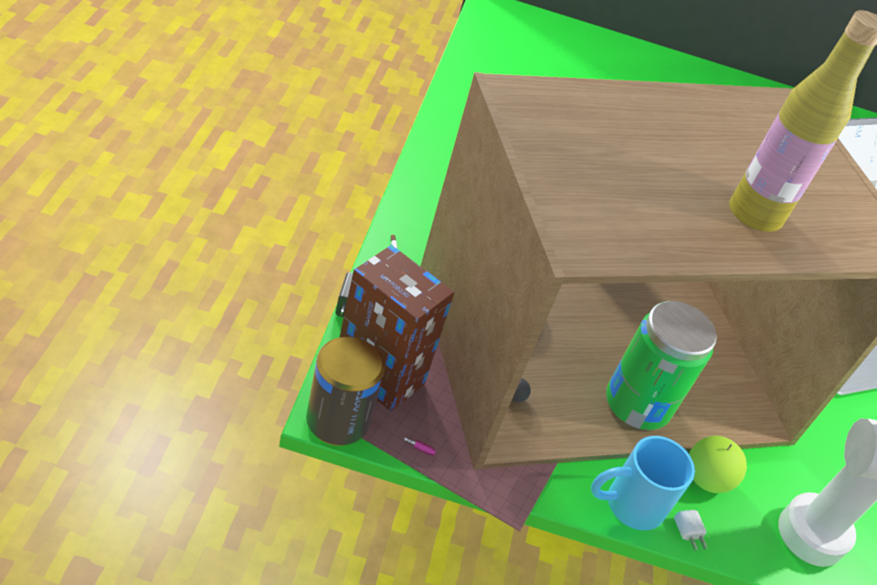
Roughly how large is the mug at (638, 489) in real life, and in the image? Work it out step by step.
Real size ≈ 10.9 cm
Endpoints: (615, 515), (680, 445)
Size in the image = sqrt((680 - 615)^2 + (515 - 445)^2) = 96 px
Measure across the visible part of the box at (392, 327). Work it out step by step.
Real size ≈ 11.1 cm
Endpoints: (344, 312), (437, 342)
Size in the image = sqrt((437 - 344)^2 + (342 - 312)^2) = 98 px
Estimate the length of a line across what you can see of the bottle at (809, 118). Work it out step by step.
Real size ≈ 5.8 cm
Endpoints: (784, 103), (838, 136)
Size in the image = sqrt((838 - 784)^2 + (136 - 103)^2) = 63 px
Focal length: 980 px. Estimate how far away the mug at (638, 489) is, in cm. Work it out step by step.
Depth = focal length * real size / size in the image = 980 * 10.9 / 96 = 111.3 cm
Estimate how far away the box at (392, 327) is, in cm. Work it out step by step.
Depth = focal length * real size / size in the image = 980 * 11.1 / 98 = 111.0 cm
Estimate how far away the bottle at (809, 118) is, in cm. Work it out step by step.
Depth = focal length * real size / size in the image = 980 * 5.8 / 63 = 90.2 cm
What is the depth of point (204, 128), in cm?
286.1
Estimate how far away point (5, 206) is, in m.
2.494
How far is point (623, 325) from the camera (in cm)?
132.2
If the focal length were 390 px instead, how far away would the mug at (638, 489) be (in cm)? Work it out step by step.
Depth = focal length * real size / size in the image = 390 * 10.9 / 96 = 44.3 cm
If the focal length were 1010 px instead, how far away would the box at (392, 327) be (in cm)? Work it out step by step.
Depth = focal length * real size / size in the image = 1010 * 11.1 / 98 = 114.4 cm
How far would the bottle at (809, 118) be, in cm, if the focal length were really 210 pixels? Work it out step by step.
Depth = focal length * real size / size in the image = 210 * 5.8 / 63 = 19.3 cm
